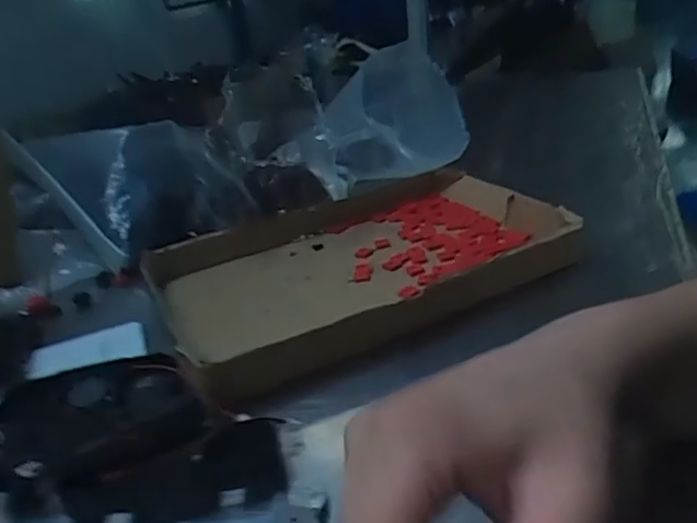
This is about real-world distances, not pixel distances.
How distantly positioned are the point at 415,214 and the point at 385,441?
1.493ft

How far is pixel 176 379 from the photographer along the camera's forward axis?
39.6 centimetres

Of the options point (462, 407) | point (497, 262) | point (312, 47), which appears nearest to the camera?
point (462, 407)

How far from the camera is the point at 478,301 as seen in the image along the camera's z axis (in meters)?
0.453

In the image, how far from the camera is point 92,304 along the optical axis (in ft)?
1.889

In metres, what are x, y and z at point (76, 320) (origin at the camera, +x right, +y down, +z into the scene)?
(-0.249, 0.053, 0.567)

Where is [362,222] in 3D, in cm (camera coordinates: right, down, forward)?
(1.4, -3.9, 63.0)

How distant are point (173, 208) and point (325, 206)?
0.159 metres

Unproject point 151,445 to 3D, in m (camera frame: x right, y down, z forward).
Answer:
(-0.103, 0.097, 0.325)

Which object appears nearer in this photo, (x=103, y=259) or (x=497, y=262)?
(x=497, y=262)

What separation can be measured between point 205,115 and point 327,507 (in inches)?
32.79

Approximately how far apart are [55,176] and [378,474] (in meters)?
0.607

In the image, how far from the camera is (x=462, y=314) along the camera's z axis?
17.57 inches

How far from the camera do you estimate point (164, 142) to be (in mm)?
675

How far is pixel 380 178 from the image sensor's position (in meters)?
0.790

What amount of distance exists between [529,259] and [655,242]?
124 mm

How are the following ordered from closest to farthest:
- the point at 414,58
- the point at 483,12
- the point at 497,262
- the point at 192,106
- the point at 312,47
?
the point at 497,262 → the point at 414,58 → the point at 192,106 → the point at 312,47 → the point at 483,12

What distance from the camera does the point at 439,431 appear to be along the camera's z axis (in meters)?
0.178

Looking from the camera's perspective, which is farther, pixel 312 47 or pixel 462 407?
pixel 312 47

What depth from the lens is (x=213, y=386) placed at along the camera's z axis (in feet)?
1.231

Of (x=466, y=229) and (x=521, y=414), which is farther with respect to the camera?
(x=466, y=229)

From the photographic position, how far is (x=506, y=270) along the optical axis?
1.485ft

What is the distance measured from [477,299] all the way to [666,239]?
180 mm
